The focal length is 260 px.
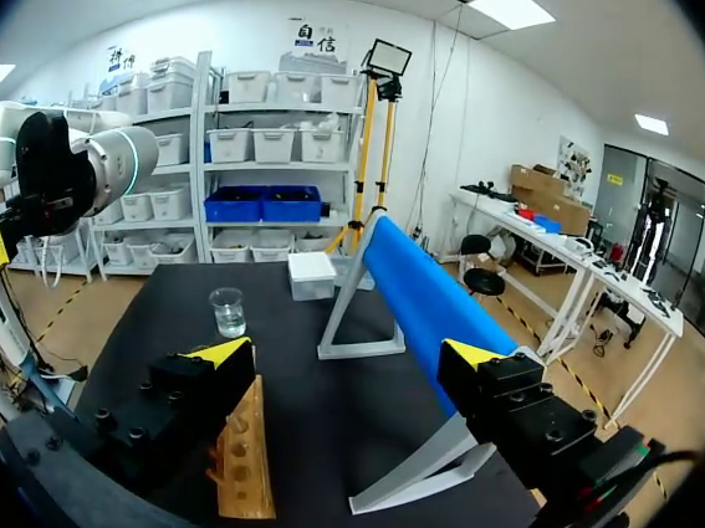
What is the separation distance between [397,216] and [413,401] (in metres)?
2.380

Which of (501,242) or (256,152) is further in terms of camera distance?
(501,242)

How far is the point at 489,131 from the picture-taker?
2.439 meters

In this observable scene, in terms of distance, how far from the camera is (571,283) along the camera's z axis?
243.6 centimetres

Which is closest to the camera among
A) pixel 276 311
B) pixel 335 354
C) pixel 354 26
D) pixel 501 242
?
pixel 335 354

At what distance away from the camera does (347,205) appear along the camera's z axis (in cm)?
225.5

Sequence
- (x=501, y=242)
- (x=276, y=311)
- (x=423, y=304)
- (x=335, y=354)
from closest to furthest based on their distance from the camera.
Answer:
(x=423, y=304), (x=335, y=354), (x=276, y=311), (x=501, y=242)

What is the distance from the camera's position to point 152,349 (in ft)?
1.267

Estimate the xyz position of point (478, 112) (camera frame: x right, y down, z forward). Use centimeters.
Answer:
(141.0, -166.1, 231.5)

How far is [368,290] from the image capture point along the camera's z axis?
26.62 inches

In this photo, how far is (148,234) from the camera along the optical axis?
184.2cm

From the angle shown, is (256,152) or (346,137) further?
(346,137)

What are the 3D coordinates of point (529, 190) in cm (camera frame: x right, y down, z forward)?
(217.8, -86.8, 260.1)

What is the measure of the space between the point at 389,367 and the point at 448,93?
2.741m

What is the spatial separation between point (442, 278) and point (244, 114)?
7.331 ft

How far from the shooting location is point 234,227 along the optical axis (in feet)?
6.844

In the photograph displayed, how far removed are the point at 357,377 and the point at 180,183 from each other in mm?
2306

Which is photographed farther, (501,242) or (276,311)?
(501,242)

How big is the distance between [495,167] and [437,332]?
10.507ft

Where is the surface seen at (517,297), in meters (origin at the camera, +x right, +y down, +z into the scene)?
(1.595, 0.343, 2.160)

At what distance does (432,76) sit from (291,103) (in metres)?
1.547

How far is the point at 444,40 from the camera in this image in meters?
1.853

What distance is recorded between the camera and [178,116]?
132.2 cm
